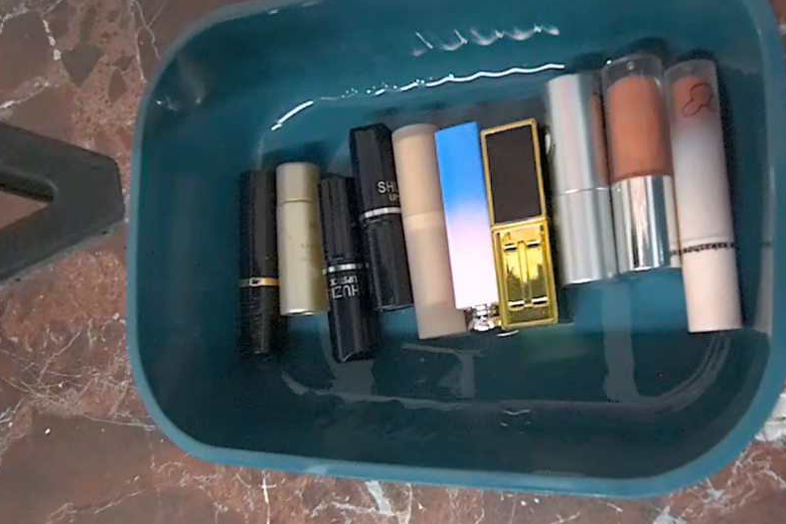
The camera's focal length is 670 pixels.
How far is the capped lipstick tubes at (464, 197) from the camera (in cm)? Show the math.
Real span ≈ 7.2 cm
Edges: (456, 125), (479, 313)
Apparent span = sqrt((479 - 456)^2 + (313 - 125)^2) = 189 px
Depth = focal length * real span / apparent span = 670 * 7.2 / 189 = 25.5 cm
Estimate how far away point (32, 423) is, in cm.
38.2
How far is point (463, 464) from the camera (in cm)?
22.2
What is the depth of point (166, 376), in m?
0.277
